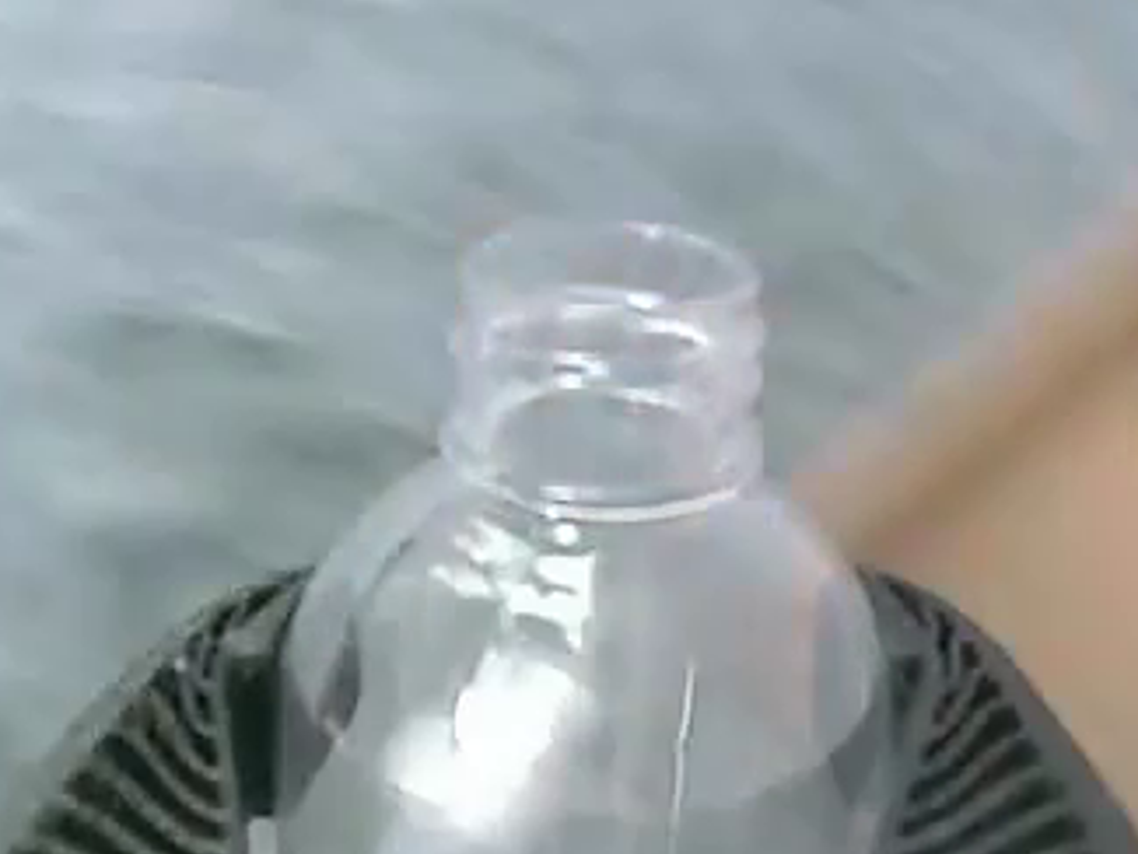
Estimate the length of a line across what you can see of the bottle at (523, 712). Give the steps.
Physical size ≈ 4.3 cm
Edges: (285, 712), (884, 712)
Size in pixels = 884 - 285 = 599 px
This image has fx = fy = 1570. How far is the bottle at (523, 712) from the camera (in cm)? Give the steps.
Depth = focal length × physical size / size in pixels = 1570 × 4.3 / 599 = 11.3 cm
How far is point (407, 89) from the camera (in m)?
0.33
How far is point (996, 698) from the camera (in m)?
0.11
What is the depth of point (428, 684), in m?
0.11
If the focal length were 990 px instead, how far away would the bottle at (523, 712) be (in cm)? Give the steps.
Depth = focal length × physical size / size in pixels = 990 × 4.3 / 599 = 7.1 cm
